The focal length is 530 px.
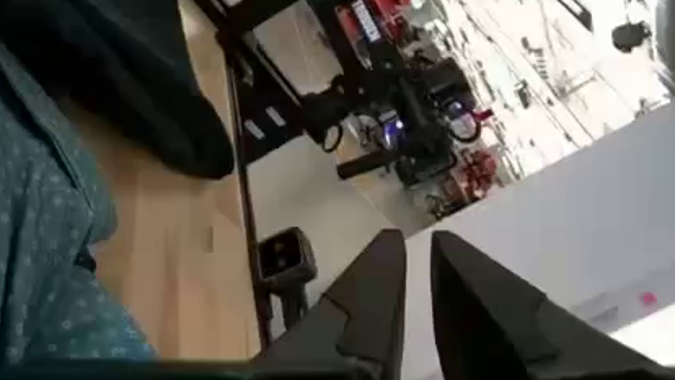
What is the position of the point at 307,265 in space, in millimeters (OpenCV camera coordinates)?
(-26, 66, 473)

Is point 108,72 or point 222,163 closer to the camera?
point 108,72

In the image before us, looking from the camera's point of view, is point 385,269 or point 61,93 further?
point 61,93

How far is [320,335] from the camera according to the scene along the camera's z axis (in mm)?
65

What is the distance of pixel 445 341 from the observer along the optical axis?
0.288 ft

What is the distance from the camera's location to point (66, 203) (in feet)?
0.82

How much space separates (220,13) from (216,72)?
13.6 centimetres

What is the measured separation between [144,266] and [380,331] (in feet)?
1.02

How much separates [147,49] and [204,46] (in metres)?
0.36

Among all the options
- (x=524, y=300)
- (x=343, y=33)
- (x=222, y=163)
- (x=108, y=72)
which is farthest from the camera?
(x=343, y=33)

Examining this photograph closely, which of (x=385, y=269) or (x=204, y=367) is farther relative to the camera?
(x=385, y=269)

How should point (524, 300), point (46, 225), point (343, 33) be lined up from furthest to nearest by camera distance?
point (343, 33), point (46, 225), point (524, 300)

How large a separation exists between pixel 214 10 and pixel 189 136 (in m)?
0.41

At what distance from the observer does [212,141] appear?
0.44m

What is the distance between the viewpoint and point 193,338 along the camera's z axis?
1.181 ft

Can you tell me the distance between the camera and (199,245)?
16.54 inches

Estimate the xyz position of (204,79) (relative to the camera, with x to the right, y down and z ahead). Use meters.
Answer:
(-0.161, -0.135, 0.643)

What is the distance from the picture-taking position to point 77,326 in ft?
0.77

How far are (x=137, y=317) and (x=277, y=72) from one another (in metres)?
0.65

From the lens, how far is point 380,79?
913mm

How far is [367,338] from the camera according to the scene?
0.06 metres

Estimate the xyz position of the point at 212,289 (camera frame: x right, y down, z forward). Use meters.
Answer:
(-0.094, 0.075, 0.409)

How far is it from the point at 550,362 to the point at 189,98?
372 millimetres
